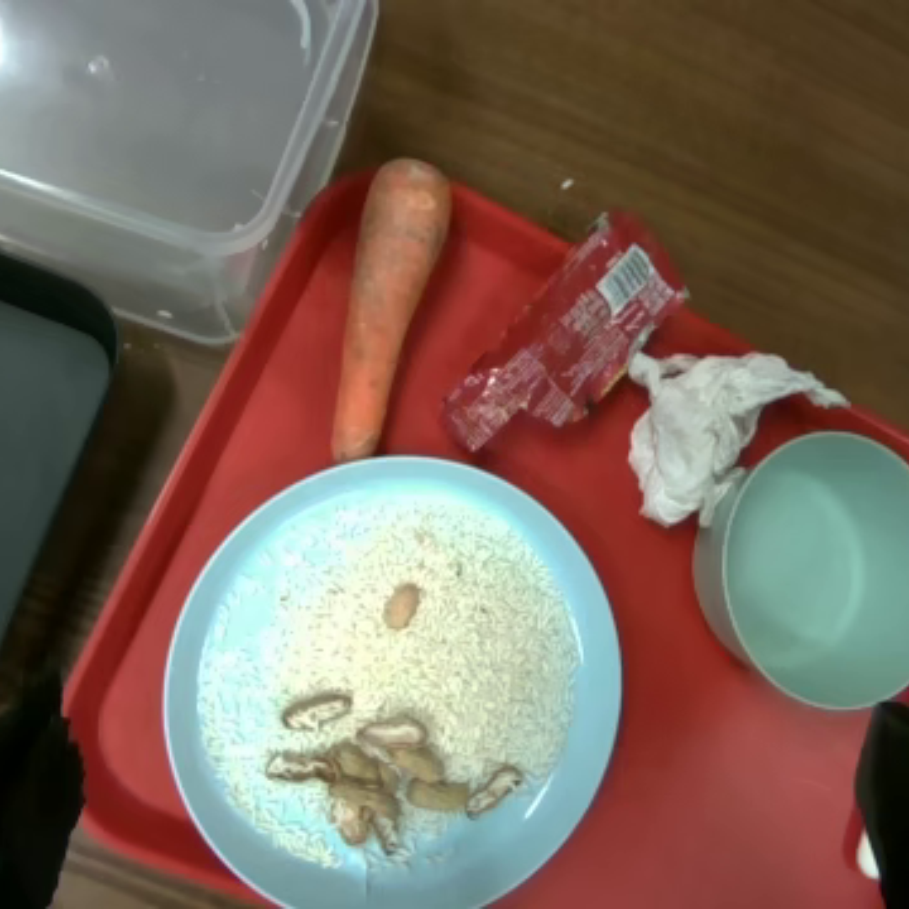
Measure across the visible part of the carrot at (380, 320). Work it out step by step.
Physical span ≈ 12.5 cm
Opposite edges: (345, 460), (420, 162)
Apparent span = sqrt((420 - 345)^2 + (460 - 162)^2) = 307 px
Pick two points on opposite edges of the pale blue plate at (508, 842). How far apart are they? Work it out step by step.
Physical span ≈ 18.6 cm
Opposite edges: (167, 683), (619, 683)
Apparent span = 619 - 167 = 452 px
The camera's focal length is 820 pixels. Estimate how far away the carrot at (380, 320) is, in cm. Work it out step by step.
Depth = focal length * physical span / apparent span = 820 * 12.5 / 307 = 33.4 cm
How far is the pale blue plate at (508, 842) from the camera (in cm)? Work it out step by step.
Depth = focal length * physical span / apparent span = 820 * 18.6 / 452 = 33.7 cm
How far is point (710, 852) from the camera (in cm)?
37.3
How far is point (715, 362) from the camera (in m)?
0.374
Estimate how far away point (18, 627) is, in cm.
31.2
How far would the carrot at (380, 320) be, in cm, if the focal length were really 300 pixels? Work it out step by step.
Depth = focal length * physical span / apparent span = 300 * 12.5 / 307 = 12.2 cm
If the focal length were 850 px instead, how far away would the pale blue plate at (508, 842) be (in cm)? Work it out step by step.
Depth = focal length * physical span / apparent span = 850 * 18.6 / 452 = 35.0 cm
